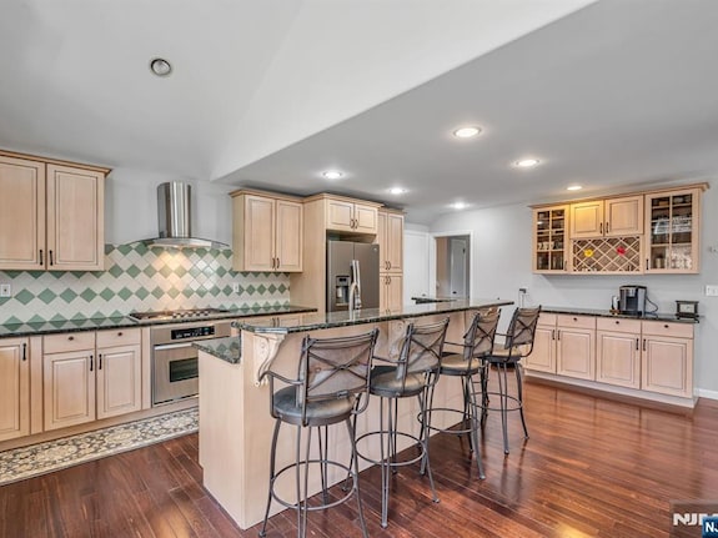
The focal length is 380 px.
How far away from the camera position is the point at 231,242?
4463mm

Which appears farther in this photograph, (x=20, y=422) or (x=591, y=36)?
(x=20, y=422)

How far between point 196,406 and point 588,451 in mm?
3435

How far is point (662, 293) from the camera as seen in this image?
178 inches

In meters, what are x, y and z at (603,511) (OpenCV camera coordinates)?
(1.38, 1.37, 2.21)

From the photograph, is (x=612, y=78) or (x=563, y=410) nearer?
(x=612, y=78)

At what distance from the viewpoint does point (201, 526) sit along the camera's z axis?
6.63 feet

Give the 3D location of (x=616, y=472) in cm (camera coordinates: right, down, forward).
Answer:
(173, 137, 263)

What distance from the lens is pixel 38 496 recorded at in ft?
7.40

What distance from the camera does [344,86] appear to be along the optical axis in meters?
2.40

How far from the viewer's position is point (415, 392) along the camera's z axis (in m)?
2.20

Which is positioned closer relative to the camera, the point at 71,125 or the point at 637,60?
the point at 637,60

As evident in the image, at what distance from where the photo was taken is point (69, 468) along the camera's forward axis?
8.46 ft

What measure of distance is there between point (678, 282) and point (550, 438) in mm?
2689

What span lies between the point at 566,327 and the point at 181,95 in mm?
4723

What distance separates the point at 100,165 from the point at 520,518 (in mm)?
4346

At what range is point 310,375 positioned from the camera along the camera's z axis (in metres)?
1.70

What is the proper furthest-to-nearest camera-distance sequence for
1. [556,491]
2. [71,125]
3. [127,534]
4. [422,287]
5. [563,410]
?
[422,287] > [563,410] > [71,125] > [556,491] > [127,534]

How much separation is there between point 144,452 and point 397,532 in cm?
200

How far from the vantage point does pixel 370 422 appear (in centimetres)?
268

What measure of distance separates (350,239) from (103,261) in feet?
9.33

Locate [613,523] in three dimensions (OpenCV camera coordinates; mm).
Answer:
(1368, 1371, 2099)

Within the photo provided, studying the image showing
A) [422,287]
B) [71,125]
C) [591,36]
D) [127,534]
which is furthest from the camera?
[422,287]
